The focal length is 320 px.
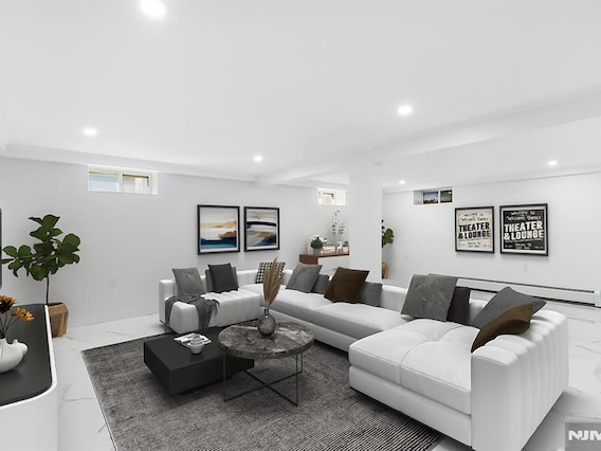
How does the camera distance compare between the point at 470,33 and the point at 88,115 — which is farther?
the point at 88,115

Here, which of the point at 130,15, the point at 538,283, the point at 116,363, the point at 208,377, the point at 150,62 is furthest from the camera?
the point at 538,283

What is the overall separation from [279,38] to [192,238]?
14.5 ft

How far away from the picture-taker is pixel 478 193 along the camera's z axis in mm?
7207

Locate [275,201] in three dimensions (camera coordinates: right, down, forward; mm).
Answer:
(-544, -516, 6967)

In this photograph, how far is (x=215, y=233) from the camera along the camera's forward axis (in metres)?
6.02

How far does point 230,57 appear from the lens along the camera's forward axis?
213 cm

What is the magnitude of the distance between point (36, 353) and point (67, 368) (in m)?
1.44

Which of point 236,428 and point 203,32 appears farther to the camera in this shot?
point 236,428

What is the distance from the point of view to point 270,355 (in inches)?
96.1

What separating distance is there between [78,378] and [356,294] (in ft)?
9.74

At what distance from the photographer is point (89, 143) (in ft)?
13.2

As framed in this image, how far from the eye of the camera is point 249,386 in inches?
111

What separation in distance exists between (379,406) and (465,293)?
1429 millimetres

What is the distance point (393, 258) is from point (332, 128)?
19.4ft

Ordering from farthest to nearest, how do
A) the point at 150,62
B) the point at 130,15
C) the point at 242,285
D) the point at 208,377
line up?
the point at 242,285, the point at 208,377, the point at 150,62, the point at 130,15

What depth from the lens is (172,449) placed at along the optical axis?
2032 mm

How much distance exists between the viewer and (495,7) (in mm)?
1683

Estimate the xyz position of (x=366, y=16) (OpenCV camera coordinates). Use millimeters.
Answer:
(354, -1123, 1733)

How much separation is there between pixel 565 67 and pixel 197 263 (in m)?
5.43

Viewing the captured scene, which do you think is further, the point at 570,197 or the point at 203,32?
the point at 570,197

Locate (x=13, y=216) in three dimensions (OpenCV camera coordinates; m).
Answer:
(-3.82, -0.12, 4.19)

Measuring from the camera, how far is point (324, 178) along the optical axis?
23.2 ft
